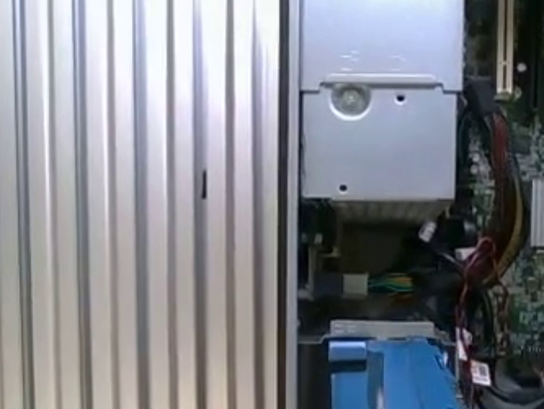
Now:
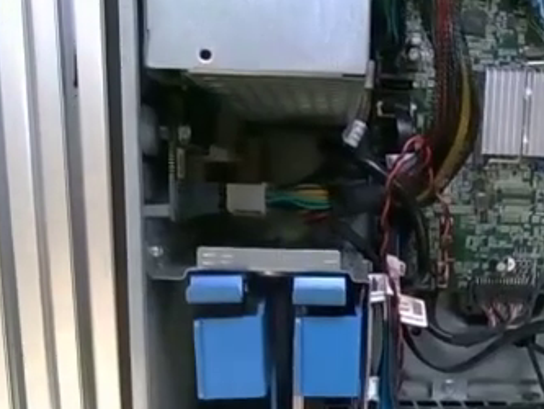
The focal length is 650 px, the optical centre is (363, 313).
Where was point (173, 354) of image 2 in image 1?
[302, 402]
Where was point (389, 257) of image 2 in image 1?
[459, 329]
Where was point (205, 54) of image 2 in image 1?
[342, 188]
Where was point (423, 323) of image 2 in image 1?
[488, 383]
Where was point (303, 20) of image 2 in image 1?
[410, 164]
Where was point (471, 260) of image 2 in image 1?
[524, 332]
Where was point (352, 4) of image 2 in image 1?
[443, 152]
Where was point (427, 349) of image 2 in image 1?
[490, 405]
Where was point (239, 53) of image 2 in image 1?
[366, 186]
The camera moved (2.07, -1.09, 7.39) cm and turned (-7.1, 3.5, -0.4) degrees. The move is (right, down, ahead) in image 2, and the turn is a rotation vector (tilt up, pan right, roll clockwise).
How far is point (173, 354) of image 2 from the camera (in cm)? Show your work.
Same point in image 1: (302, 402)
Lens distortion: small
With the camera's turn undone = (302, 402) rotated by (7.1, -3.5, 0.4) degrees = (262, 321)
Disparity in x = 262 - 173 = 89 px
Pixels from centre = 262 - 363 = -101 px
Depth = (focal length * move right - pixels from centre * move ahead) / disparity = (650 * 2.07 - (-101) * 7.39) / 89 = (1345.5 - (-746.39)) / 89 = 2091.89 / 89 = 23.5 cm
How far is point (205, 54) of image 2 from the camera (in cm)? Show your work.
Same point in image 1: (342, 188)
Lens distortion: small
With the camera's turn undone = (342, 188) rotated by (7.1, -3.5, 0.4) degrees = (302, 101)
Disparity in x = 302 - 205 = 97 px
Pixels from centre = 302 - 363 = -61 px
Depth = (focal length * move right - pixels from centre * move ahead) / disparity = (650 * 2.07 - (-61) * 7.39) / 97 = (1345.5 - (-450.79)) / 97 = 1796.29 / 97 = 18.5 cm
